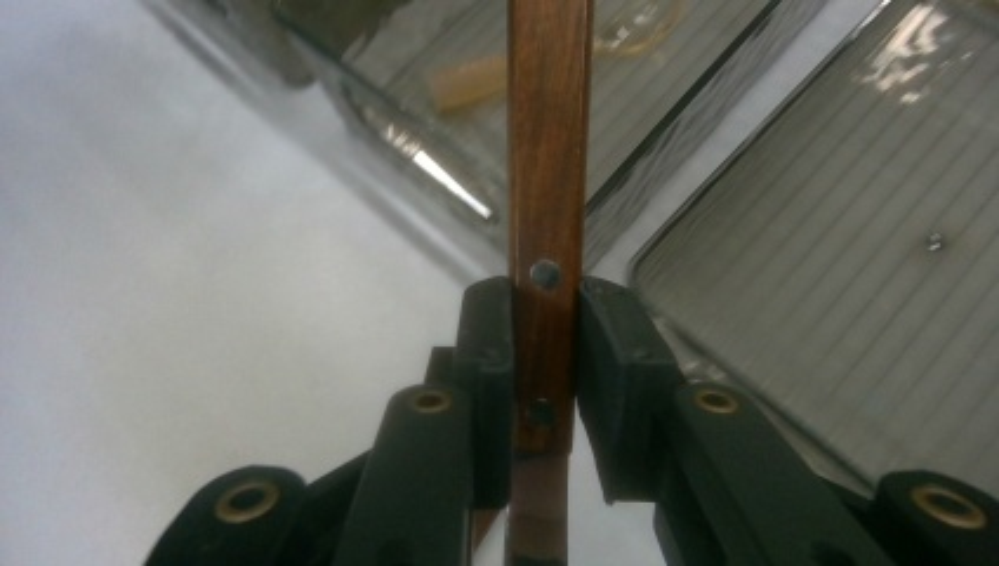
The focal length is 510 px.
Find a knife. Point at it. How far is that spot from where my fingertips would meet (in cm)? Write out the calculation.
Where the fingertips would meet: pixel (539, 313), depth ≈ 11.2 cm
Knife: pixel (547, 142), depth ≈ 7.9 cm
Ahead = object depth - fingertip depth = 7.9 - 11.2 = -3.3 cm
Right of the fingertips ≈ -0.1 cm
Down from the fingertips ≈ -2.8 cm
Straight-line distance = sqrt(ahead^2 + right^2 + down^2) = sqrt((-3.3)^2 + (-0.1)^2 + (-2.8)^2) = 4.3 cm
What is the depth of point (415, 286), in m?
0.237
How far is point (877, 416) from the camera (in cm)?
19.8
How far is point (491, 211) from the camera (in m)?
0.196
